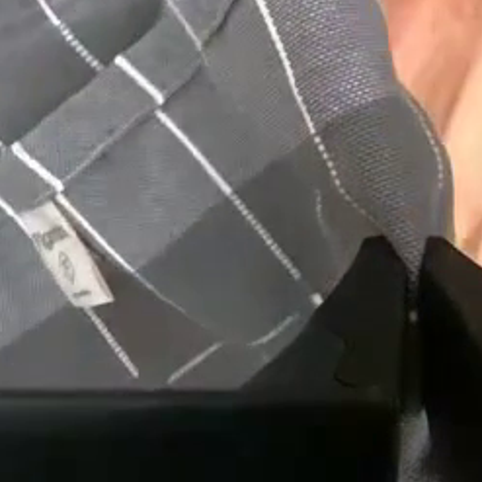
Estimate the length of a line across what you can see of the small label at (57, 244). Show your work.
Physical span ≈ 3.0 cm
Edge pixels: (36, 207), (93, 305)
Span in the image = √((93 − 36)² + (305 − 207)²) = 113 px
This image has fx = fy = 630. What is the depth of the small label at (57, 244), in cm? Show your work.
Distance from the camera = focal length × physical span / span in the image = 630 × 3.0 / 113 = 16.7 cm
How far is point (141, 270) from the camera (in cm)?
15.8
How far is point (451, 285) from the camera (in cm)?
8.2
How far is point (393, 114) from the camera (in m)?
0.113
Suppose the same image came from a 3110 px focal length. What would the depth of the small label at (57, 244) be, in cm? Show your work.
Distance from the camera = focal length × physical span / span in the image = 3110 × 3.0 / 113 = 82.6 cm
